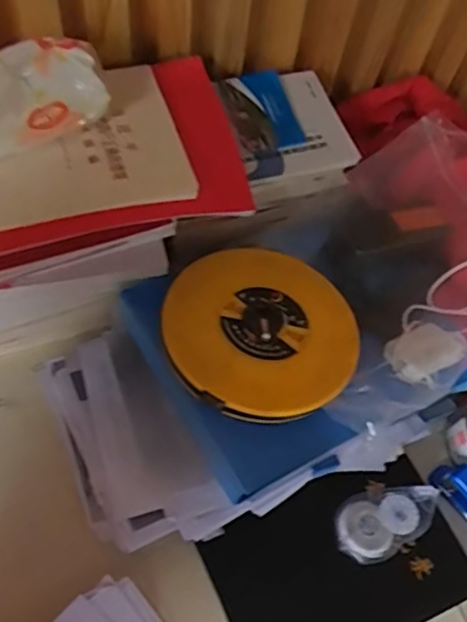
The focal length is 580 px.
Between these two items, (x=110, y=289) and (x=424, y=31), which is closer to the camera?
(x=110, y=289)

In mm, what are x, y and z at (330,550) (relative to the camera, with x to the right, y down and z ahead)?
(100, 250, 598)

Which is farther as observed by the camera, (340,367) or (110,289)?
(110,289)

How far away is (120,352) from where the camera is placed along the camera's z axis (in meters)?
0.626

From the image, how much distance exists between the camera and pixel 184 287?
0.567 metres

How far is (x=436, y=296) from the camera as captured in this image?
0.658 metres

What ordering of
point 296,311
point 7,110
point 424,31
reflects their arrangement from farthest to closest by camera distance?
point 424,31
point 296,311
point 7,110

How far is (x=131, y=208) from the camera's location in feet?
1.722

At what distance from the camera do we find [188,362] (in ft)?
1.697

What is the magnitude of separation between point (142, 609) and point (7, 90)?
495 mm

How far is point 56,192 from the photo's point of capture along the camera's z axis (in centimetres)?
54.1

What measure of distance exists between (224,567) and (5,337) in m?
0.355

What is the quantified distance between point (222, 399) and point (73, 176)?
244 millimetres

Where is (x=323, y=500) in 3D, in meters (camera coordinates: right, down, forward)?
(0.095, 0.201, 0.614)

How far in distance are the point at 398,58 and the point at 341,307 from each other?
0.399 m

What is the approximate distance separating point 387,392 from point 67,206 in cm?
34.9

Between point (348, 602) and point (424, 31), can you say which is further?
point (424, 31)

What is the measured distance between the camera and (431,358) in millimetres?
588

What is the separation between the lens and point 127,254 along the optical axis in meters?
0.580

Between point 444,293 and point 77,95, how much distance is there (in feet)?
1.407

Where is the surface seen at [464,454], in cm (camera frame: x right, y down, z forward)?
(26.1, 16.4, 67.1)

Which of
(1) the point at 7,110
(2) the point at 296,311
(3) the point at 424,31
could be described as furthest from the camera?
(3) the point at 424,31

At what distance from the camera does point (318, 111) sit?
679 millimetres
